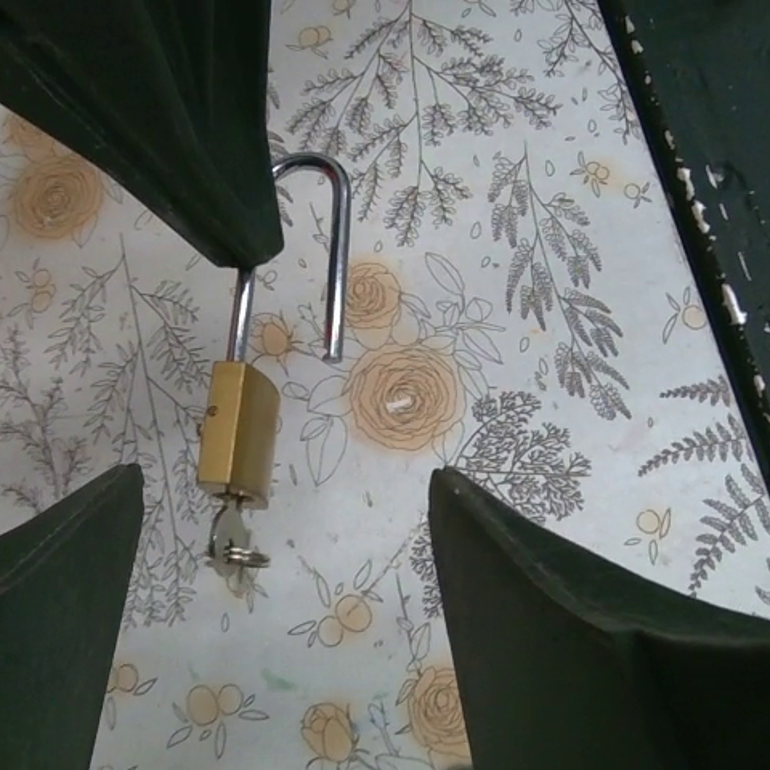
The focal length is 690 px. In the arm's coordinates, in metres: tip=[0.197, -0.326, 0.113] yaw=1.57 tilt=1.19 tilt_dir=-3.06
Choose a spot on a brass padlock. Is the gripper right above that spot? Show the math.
Brass padlock: pixel (239, 425)
Going straight down, the gripper lands at: (346, 529)
Offset right in the image ≈ -0.006 m
Offset up in the image ≈ 0.008 m
Image right, in the arm's axes = (cos(yaw), sin(yaw)) = (cos(1.57), sin(1.57)) = (0.001, 1.000)
Image up, in the arm's axes = (-sin(yaw), cos(yaw)) = (-1.000, 0.001)
Move = offset right × image right + offset up × image up = -0.006 × (0.001, 1.000) + 0.008 × (-1.000, 0.001) = (-0.008, -0.006) m
Goal = tip + move = (0.197, -0.326) + (-0.008, -0.006) = (0.189, -0.332) m
Length of the move = √((-0.008)² + (-0.006)²) = 0.010 m
Lined up (within 0.02 m)? 0.010 < 0.02, so yes
